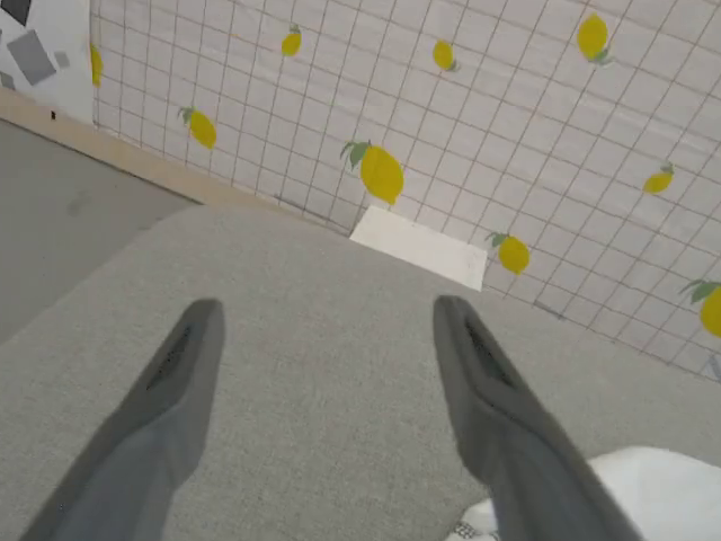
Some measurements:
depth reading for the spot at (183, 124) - 102.6 cm
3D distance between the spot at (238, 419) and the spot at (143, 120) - 90.9 cm
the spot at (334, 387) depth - 33.7 cm
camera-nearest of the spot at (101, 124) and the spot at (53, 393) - the spot at (53, 393)
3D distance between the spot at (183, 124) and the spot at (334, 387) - 83.7 cm
